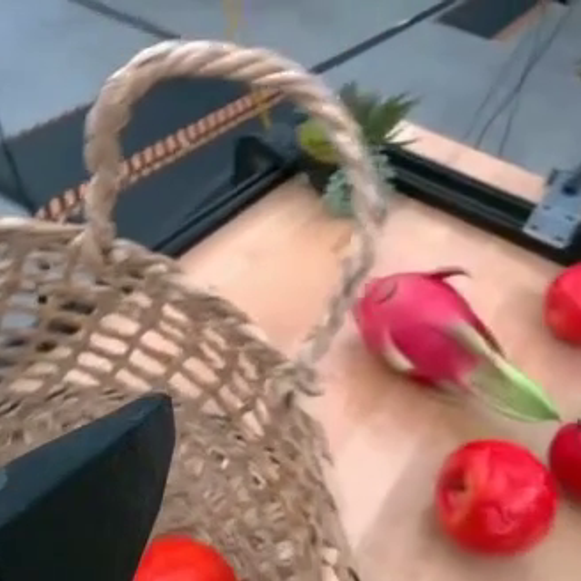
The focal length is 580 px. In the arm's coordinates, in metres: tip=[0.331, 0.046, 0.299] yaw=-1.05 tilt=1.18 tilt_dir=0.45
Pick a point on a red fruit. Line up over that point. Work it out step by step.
Red fruit: pixel (496, 489)
Going straight down, the gripper lands: below the image
Offset right in the image ≈ 0.138 m
Offset up in the image ≈ 0.133 m
Image right, in the arm's axes = (cos(yaw), sin(yaw)) = (cos(-1.05), sin(-1.05)) = (0.498, -0.867)
Image up, in the arm's axes = (-sin(yaw), cos(yaw)) = (0.867, 0.498)
Move = offset right × image right + offset up × image up = 0.138 × (0.498, -0.867) + 0.133 × (0.867, 0.498) = (0.184, -0.053) m
Goal = tip + move = (0.331, 0.046) + (0.184, -0.053) = (0.515, -0.007) m
Length of the move = √(0.184² + (-0.053)²) = 0.191 m
Already lined up (within 0.02 m)? 0.191 ≥ 0.02, so no
